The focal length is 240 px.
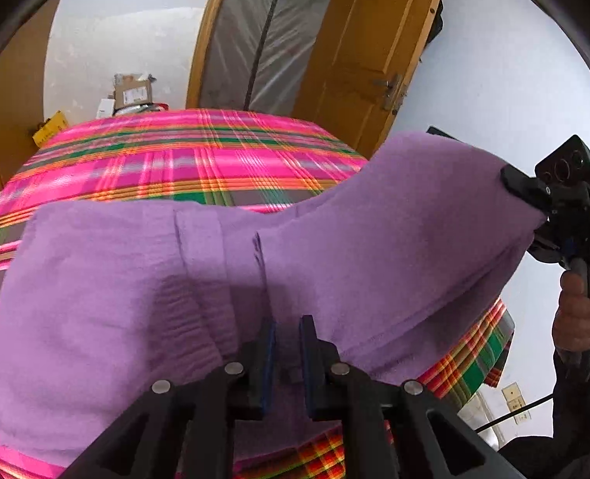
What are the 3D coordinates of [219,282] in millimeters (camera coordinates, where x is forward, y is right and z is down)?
(140, -46, 26)

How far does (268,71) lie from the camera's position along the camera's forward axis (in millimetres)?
1423

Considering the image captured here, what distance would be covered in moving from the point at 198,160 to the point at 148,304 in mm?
252

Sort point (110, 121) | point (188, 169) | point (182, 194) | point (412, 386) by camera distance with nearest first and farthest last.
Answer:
point (412, 386) < point (182, 194) < point (188, 169) < point (110, 121)

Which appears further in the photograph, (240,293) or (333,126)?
(333,126)

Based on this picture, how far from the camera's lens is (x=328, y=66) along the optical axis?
4.043 feet

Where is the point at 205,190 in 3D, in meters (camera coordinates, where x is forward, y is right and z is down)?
(0.255, -0.102, -0.058)

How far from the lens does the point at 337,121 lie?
3.953 feet

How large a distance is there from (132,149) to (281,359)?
0.381 metres

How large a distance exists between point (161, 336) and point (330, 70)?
161.4 centimetres

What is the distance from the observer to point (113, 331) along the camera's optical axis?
0.309 ft

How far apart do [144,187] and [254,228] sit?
0.166 meters

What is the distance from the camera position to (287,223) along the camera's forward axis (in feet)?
0.591

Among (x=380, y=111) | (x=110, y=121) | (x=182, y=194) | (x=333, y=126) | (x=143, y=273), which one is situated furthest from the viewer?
(x=333, y=126)

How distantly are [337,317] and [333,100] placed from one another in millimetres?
1405

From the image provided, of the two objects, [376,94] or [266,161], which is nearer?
[266,161]

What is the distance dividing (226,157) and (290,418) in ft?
1.105

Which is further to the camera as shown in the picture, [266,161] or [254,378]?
[266,161]

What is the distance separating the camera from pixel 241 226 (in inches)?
6.75

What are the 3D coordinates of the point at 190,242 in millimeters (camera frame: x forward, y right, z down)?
(153, -72, 1)

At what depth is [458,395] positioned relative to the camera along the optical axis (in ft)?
0.446

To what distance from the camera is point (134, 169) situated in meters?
0.254

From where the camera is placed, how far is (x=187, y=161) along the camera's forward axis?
0.299 metres
